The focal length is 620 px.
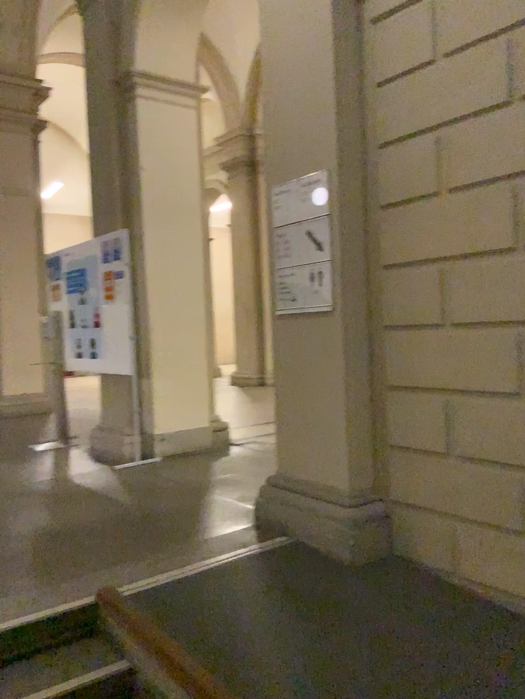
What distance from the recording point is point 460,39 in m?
2.53

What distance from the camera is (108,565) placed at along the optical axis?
2886 millimetres

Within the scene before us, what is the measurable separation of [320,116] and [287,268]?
0.75 meters

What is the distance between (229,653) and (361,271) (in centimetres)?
174

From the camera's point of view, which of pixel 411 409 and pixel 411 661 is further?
pixel 411 409

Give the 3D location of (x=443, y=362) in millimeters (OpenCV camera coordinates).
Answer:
(788, 57, 2713)

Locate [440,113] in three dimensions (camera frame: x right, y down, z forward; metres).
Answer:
(0.76, -1.00, 2.63)

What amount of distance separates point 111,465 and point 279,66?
3213 mm

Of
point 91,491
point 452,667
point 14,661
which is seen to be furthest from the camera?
point 91,491

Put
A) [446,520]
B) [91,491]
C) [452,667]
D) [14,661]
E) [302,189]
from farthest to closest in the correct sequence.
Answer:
[91,491], [302,189], [446,520], [14,661], [452,667]

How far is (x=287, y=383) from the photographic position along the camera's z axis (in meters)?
3.18

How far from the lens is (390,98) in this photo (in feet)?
9.35

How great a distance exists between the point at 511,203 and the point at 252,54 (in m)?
1.64

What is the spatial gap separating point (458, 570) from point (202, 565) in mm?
1117

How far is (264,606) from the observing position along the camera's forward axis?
8.15 ft

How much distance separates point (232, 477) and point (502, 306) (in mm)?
2553

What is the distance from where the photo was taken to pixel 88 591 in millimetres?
2619

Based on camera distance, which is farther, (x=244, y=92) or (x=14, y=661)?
(x=244, y=92)

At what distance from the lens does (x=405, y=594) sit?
259cm

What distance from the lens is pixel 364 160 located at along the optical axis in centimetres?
298

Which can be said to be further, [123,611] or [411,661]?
[123,611]

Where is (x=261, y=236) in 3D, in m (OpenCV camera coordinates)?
(-0.01, -0.64, 3.52)

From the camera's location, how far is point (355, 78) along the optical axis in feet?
9.84
